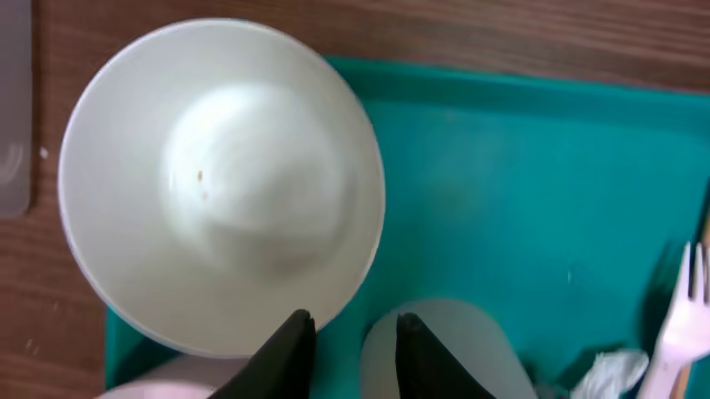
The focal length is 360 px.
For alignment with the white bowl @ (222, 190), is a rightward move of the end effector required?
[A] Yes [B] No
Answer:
[B]
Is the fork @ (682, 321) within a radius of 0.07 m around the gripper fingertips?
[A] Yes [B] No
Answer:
[B]
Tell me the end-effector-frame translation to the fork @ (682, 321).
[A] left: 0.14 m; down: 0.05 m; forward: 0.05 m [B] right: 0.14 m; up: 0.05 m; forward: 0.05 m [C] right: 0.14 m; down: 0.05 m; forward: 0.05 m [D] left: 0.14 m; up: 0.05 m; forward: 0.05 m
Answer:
[C]
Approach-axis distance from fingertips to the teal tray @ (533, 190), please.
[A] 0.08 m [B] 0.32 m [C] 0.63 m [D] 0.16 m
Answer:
[A]
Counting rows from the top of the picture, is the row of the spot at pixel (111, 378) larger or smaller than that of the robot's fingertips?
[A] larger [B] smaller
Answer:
[A]
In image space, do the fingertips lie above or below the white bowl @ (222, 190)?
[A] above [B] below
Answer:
[B]
